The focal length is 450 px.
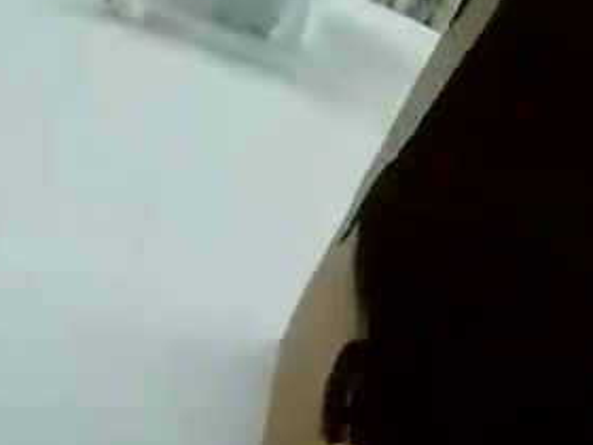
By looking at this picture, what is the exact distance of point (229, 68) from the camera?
413 millimetres

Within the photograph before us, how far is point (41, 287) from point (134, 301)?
4.6 cm

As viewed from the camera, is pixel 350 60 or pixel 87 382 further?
pixel 350 60

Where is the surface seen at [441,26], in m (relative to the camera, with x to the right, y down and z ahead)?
(0.894, -1.259, 2.541)

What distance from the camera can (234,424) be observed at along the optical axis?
0.552ft

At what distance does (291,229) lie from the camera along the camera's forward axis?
26.8 centimetres

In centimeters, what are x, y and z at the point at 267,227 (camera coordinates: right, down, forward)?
(-1.7, 0.3, 26.4)

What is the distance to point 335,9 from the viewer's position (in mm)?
768

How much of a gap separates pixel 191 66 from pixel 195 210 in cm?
20.2

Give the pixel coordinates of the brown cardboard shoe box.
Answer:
[312, 412]

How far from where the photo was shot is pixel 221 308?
0.210m

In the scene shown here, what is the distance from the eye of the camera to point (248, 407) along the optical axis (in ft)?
0.573

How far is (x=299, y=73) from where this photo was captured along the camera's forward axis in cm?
46.0

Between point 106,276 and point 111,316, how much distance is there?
2.3 cm

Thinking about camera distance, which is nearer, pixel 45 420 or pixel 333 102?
pixel 45 420

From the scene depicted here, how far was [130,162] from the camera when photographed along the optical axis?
267 mm

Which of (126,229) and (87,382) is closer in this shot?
(87,382)

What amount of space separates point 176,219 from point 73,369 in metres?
0.106
